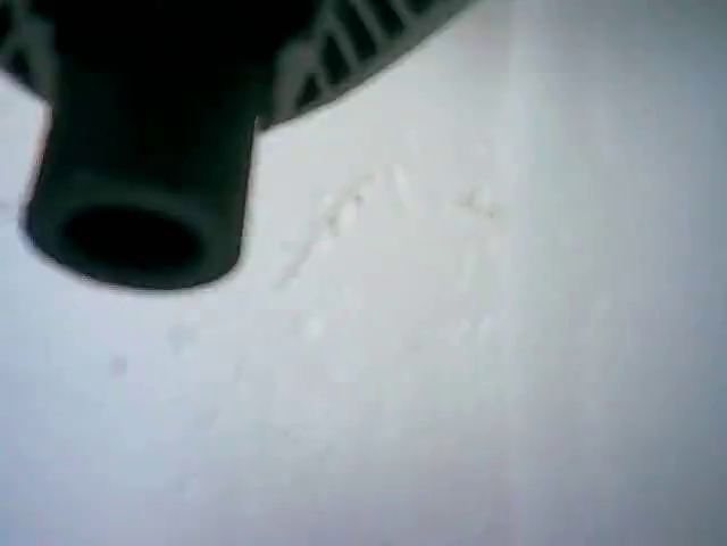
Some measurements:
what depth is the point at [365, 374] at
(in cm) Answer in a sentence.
The estimated depth of the point at [365, 374] from the camera is 24.8 cm.
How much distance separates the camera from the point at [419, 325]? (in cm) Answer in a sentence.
The camera is separated from the point at [419, 325] by 24.5 cm.
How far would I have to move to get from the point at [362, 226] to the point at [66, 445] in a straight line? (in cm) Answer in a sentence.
Taking depth into account, the point at [362, 226] and the point at [66, 445] are 17.7 cm apart.
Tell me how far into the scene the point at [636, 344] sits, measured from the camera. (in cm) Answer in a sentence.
The z-distance from the camera to the point at [636, 344] is 25.2 cm.
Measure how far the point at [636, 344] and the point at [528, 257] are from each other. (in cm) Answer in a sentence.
The estimated distance from the point at [528, 257] to the point at [636, 344] is 7.1 cm.
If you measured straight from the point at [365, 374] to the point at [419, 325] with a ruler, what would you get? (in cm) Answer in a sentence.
The vector from the point at [365, 374] to the point at [419, 325] has a length of 3.5 cm.
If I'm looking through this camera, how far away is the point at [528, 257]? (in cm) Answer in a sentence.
In this image, the depth of the point at [528, 257] is roughly 24.0 cm.
